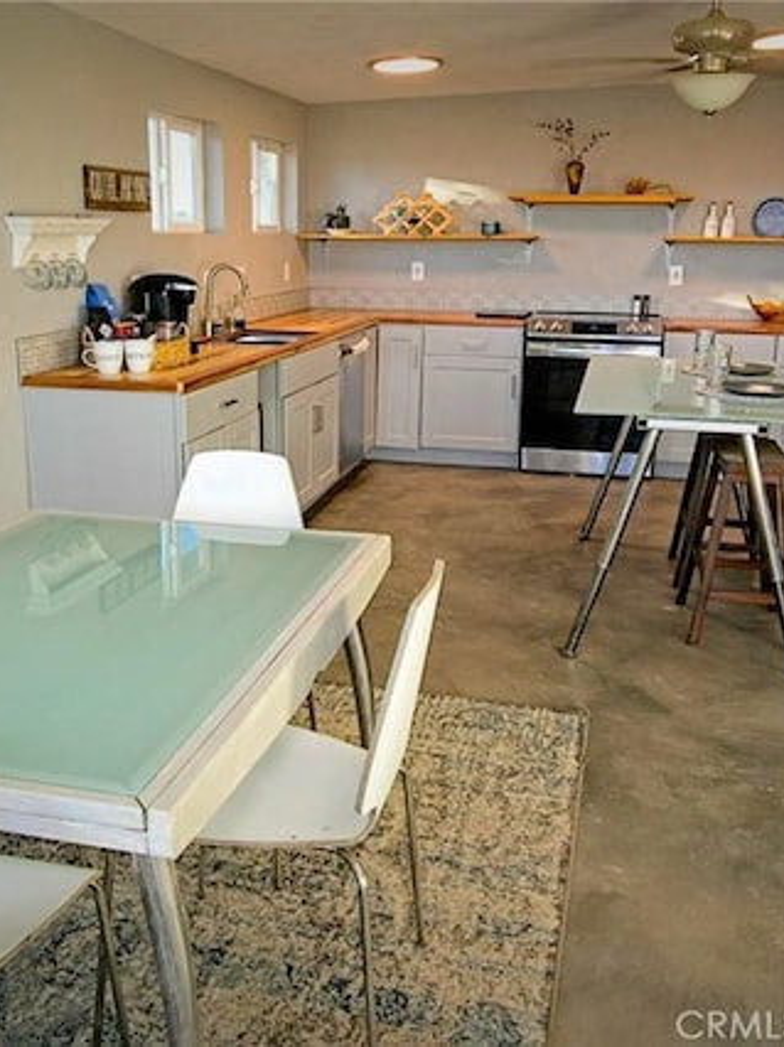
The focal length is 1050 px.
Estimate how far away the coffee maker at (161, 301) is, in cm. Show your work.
Edges: (124, 298), (196, 298)
Actual size ≈ 29.4 cm
Size in pixels = 196 - 124 = 72 px
Distance from the camera = focal length · actual size / size in pixels = 1050 · 29.4 / 72 = 428.8 cm
